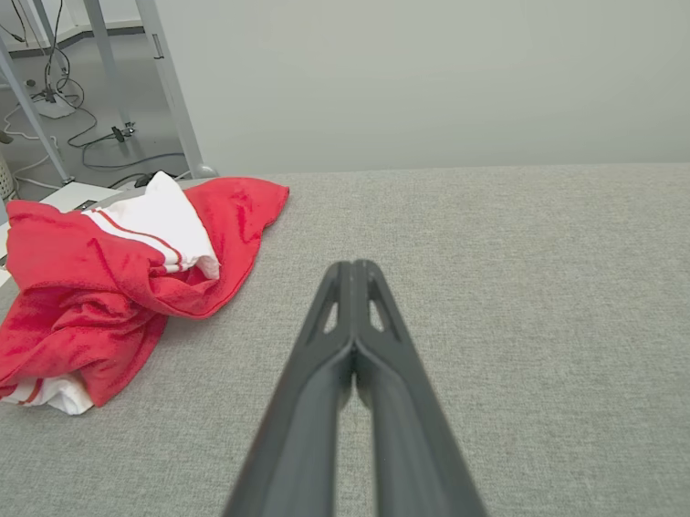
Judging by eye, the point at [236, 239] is 0.344 m from the camera.
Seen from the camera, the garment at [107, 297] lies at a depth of 0.247 m.
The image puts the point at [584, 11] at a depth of 0.522 m.
